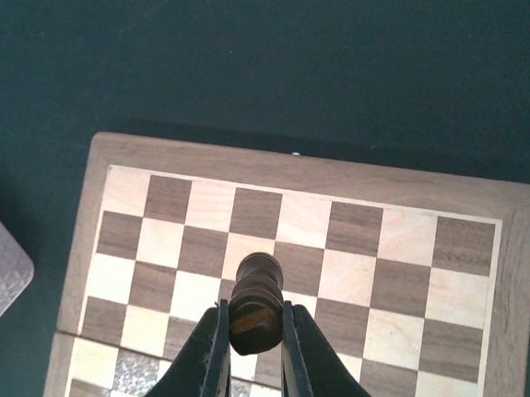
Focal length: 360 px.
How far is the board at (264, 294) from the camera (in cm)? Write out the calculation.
Actual size: about 28.7 cm
Edges: (67, 275), (529, 321)
Apparent size = sqrt((529 - 67)^2 + (321 - 275)^2) = 464 px
Depth = focal length * actual size / apparent size = 360 * 28.7 / 464 = 22.3 cm
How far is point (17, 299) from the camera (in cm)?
28.9
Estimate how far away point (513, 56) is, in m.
0.23
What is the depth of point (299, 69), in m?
0.26
